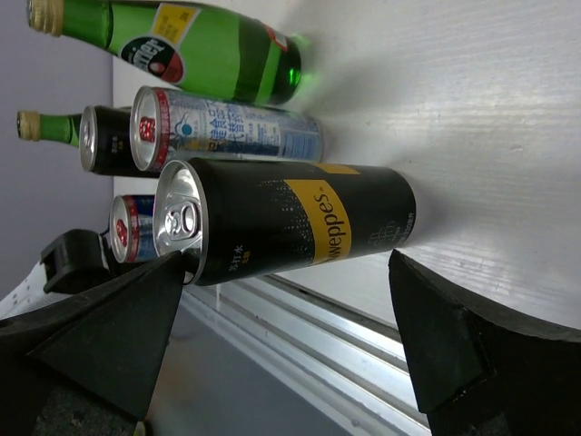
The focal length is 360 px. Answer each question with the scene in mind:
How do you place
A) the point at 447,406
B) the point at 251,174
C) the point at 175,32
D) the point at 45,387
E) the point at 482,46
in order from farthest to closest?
the point at 175,32
the point at 482,46
the point at 251,174
the point at 447,406
the point at 45,387

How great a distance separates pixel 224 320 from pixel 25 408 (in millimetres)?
361

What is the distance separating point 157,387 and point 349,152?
1.870 feet

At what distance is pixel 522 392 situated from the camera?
6.0 centimetres

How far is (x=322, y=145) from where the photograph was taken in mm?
282

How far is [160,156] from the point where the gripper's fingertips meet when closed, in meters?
0.109

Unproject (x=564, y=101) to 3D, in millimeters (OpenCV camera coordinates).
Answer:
(124, -53, 164)

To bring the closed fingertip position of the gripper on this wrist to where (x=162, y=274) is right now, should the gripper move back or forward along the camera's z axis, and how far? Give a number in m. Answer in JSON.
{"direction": "back", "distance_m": 0.024}

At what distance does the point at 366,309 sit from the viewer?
0.853ft

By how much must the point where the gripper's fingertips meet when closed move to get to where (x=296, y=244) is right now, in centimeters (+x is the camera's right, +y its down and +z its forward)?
(0.5, -0.6, 1.2)

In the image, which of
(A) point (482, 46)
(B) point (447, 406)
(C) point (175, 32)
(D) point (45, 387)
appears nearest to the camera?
(D) point (45, 387)

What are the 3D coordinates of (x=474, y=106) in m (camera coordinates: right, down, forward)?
(0.097, -0.060, 0.195)

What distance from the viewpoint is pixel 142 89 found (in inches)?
8.40

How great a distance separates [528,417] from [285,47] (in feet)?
0.938

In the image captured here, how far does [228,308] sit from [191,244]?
0.284m

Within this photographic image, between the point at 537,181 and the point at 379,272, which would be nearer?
the point at 537,181

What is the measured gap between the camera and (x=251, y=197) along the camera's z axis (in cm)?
14.7

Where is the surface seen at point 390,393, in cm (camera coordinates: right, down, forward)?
(6.5, 12.4, 24.6)

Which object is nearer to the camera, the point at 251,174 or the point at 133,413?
the point at 133,413

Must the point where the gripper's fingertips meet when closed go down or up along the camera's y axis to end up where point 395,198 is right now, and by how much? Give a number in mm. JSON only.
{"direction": "up", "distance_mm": 29}

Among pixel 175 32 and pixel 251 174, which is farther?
pixel 175 32

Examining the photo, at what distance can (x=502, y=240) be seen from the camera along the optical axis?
0.188m

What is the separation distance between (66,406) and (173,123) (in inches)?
6.32

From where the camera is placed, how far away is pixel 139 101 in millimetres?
219

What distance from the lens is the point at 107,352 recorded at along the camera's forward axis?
0.090 metres

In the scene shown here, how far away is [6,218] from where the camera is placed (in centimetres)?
68.6
